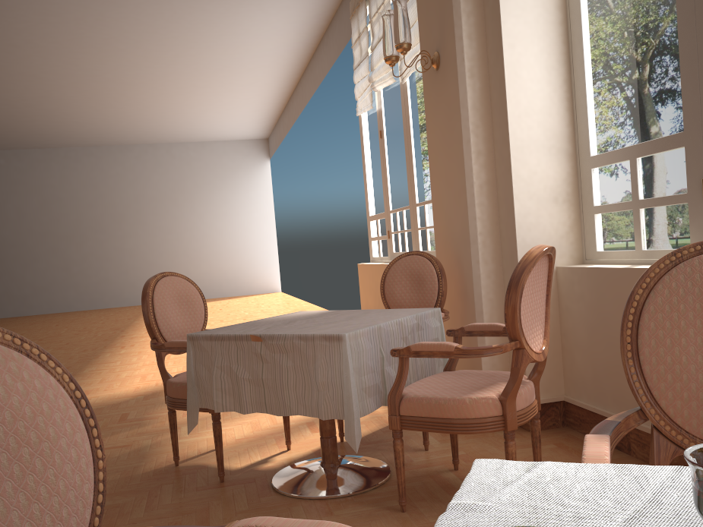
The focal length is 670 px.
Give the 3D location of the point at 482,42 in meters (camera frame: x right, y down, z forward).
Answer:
(0.66, -1.12, 3.42)

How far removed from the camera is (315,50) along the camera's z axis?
10.2 m

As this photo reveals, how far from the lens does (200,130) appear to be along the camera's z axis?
622 inches

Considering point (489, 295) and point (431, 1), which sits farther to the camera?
point (431, 1)

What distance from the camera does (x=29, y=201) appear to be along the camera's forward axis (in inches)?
642

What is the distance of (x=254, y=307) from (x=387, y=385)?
10.5m

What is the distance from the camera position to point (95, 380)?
5901 millimetres

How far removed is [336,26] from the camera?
28.6ft

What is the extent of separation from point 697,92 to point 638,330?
1631mm

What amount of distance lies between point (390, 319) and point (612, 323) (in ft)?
3.25

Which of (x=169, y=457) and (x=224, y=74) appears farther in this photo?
(x=224, y=74)

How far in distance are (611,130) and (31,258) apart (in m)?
16.0

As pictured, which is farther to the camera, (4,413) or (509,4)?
(509,4)

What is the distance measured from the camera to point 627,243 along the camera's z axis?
3.00m

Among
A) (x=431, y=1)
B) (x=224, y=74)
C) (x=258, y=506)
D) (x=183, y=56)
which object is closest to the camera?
(x=258, y=506)

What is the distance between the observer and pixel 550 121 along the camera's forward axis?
3.30 m

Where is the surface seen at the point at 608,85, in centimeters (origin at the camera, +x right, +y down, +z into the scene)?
(116, -80, 305)

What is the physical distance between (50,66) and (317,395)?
9.32m

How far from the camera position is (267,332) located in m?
2.57

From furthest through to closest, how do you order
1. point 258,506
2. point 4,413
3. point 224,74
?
point 224,74, point 258,506, point 4,413

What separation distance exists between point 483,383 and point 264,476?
111 cm

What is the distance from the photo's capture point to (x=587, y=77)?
10.5 feet

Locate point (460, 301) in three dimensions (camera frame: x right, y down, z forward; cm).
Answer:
(59, 21, 364)
